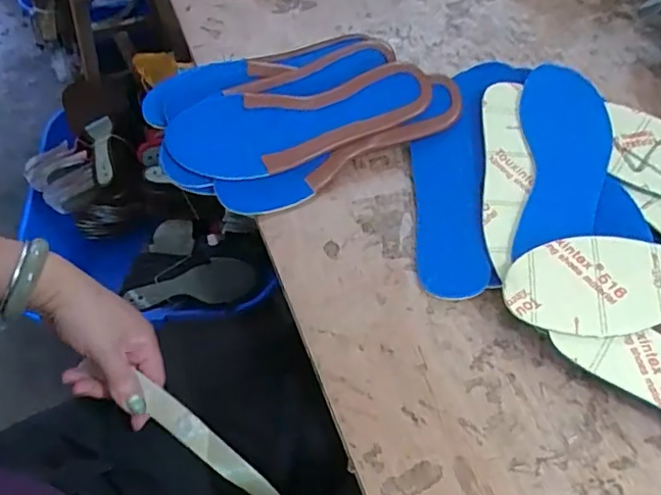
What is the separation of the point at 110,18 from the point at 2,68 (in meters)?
0.433

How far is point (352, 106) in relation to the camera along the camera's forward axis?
0.479 metres

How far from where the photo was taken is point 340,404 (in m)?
0.363

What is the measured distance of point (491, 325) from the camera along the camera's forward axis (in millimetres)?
404

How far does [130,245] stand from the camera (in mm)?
1157

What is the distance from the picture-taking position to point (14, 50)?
182.1cm

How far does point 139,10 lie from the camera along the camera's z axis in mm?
1514

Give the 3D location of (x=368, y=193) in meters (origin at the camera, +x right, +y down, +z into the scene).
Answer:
(0.030, -0.043, 0.469)

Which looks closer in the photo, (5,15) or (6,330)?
(6,330)

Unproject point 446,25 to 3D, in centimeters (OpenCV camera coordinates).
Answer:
(11.5, -22.2, 59.1)

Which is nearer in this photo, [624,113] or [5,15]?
[624,113]

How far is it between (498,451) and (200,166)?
29.4 cm

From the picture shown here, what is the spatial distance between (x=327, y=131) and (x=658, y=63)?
0.338 metres

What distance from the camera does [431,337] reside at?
398mm

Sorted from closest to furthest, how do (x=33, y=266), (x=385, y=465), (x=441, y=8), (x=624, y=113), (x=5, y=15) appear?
(x=385, y=465), (x=33, y=266), (x=624, y=113), (x=441, y=8), (x=5, y=15)

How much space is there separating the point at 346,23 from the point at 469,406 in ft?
1.333

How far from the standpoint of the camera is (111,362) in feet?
1.425

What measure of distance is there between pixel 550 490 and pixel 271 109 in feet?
1.111

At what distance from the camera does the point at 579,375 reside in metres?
0.386

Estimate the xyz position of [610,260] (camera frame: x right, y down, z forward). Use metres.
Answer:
(0.193, 0.010, 0.409)

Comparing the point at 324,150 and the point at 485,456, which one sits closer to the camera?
the point at 485,456

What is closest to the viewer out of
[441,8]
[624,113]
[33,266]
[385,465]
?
[385,465]

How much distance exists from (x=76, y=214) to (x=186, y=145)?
0.893m
